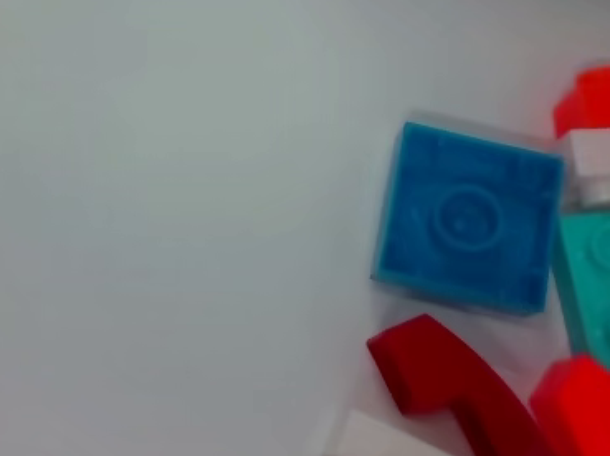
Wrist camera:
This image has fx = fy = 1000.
[request] What's the depth of the blue block seen at (471, 209) in this frame?
[A] 7.8 in
[B] 14.6 in
[reply] [A]
[request] Before I do anything, I need to know how wide the blue block seen at (471, 209) is.
[A] 0.7 in
[B] 1.3 in
[C] 0.4 in
[D] 0.2 in
[reply] [B]
